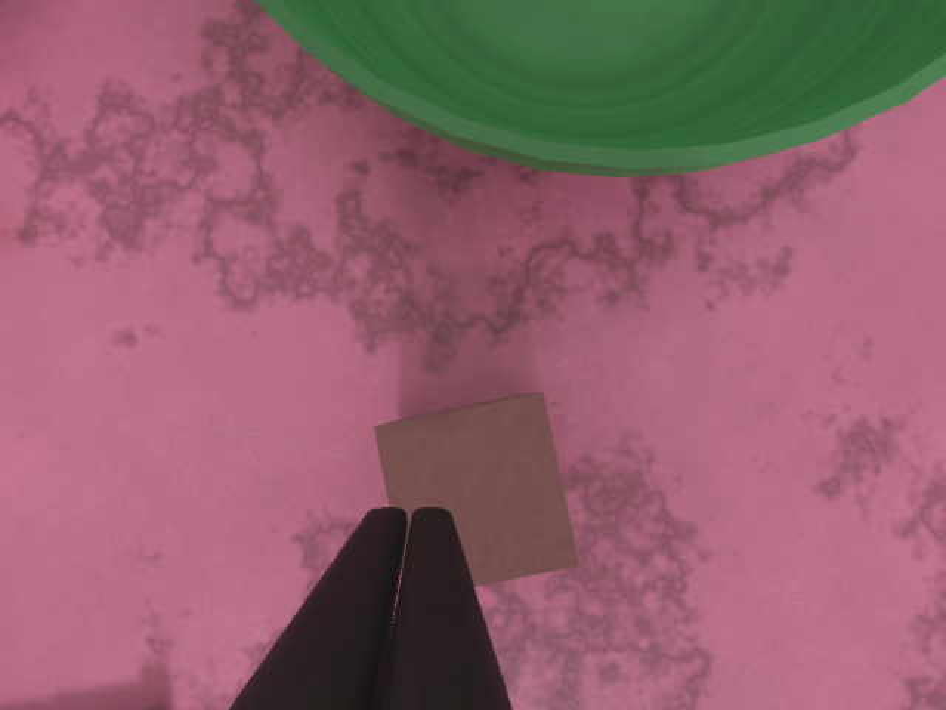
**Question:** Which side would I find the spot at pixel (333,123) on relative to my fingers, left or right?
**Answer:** Left.

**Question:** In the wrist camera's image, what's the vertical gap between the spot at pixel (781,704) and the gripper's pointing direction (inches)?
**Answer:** Down: 2.8 inches.

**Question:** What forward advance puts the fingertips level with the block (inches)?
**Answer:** ~0.8 inches.

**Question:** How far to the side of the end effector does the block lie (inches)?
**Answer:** Right: 0.5 inches.

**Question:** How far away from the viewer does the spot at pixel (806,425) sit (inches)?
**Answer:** ~6.1 inches.

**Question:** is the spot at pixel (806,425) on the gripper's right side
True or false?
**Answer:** True.

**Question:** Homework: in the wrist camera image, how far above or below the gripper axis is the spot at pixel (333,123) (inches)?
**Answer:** Up: 2.7 inches.

